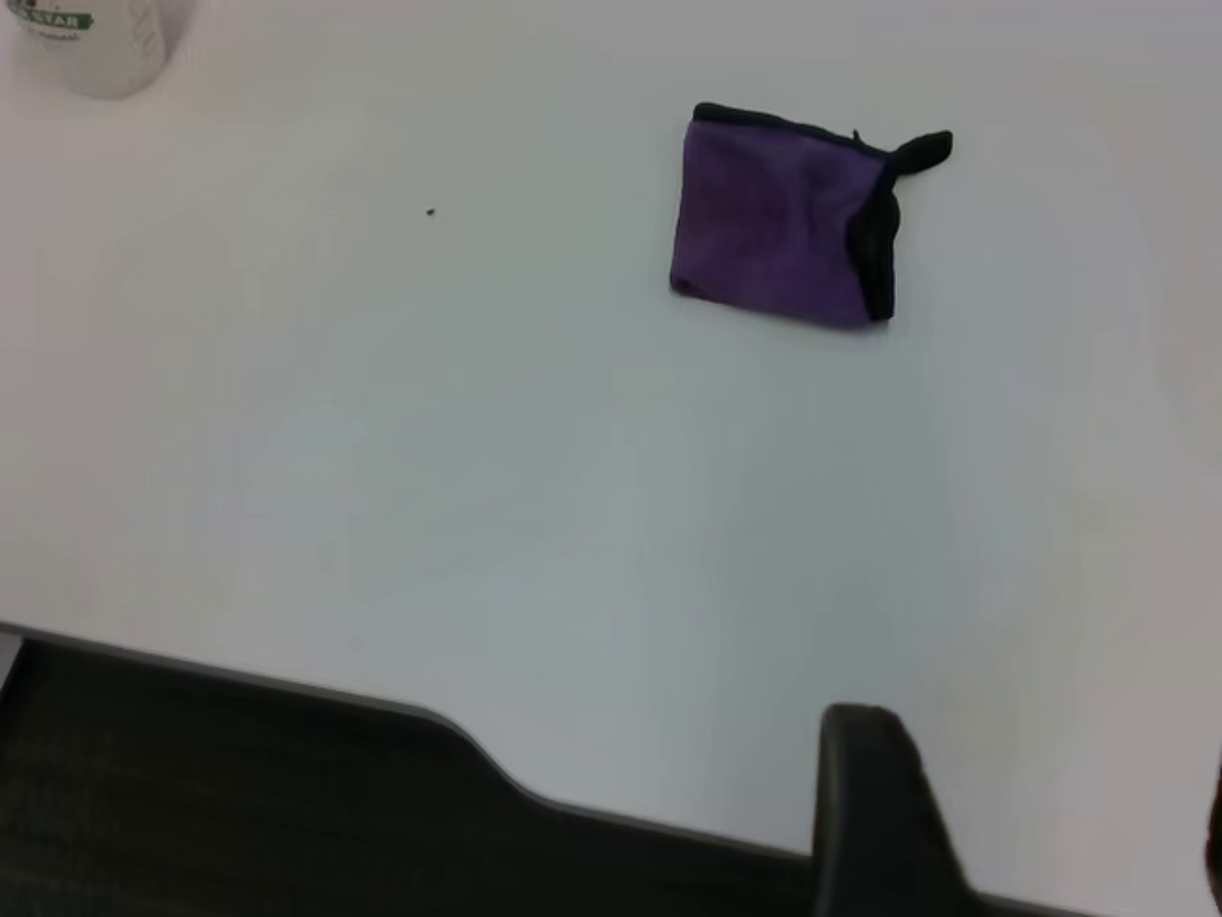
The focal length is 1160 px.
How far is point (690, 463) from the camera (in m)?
0.51
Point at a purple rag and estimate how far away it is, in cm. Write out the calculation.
Pixel: (787, 230)
Edge pixels: (681, 204), (895, 230)
Size in the image = √((895 − 681)² + (230 − 204)²) = 216 px
Actual size ≈ 10.3 cm
Depth = focal length × actual size / size in the image = 1160 × 10.3 / 216 = 55.3 cm
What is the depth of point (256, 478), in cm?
51.5
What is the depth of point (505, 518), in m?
0.50
